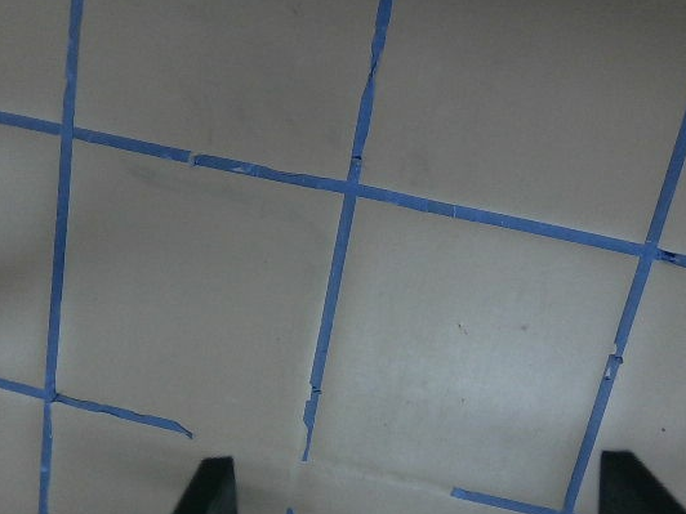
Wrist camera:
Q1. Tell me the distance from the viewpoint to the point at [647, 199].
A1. 451 millimetres.

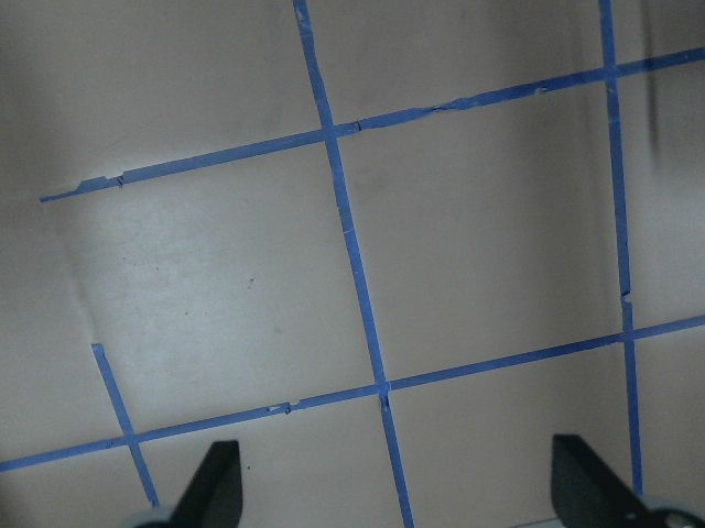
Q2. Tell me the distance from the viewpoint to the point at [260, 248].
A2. 448 millimetres.

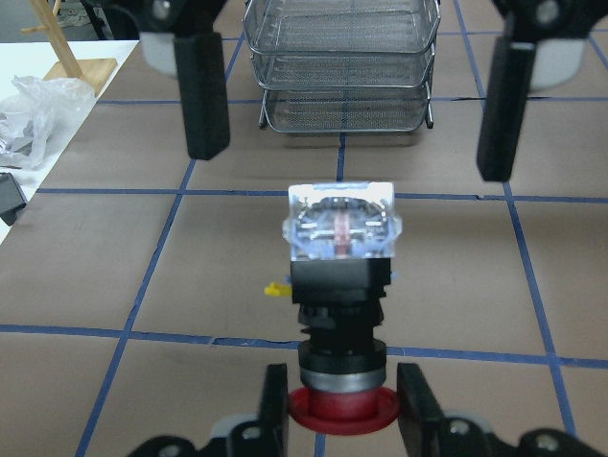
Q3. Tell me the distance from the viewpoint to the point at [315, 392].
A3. 137 millimetres.

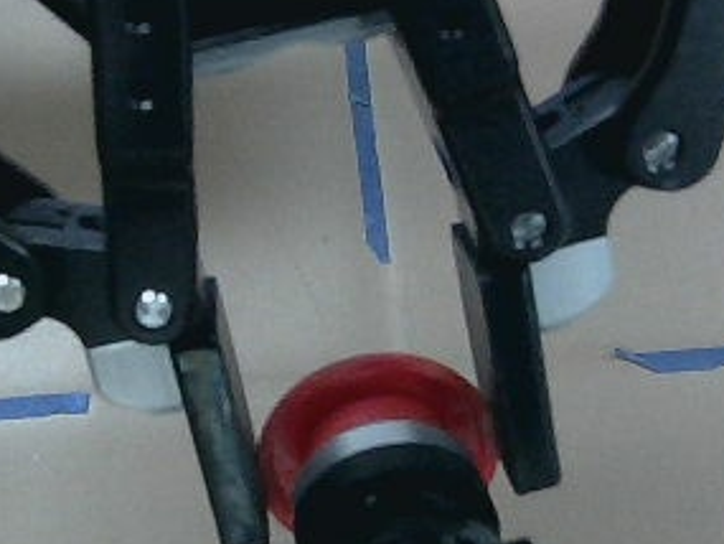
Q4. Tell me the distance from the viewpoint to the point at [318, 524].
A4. 171 millimetres.

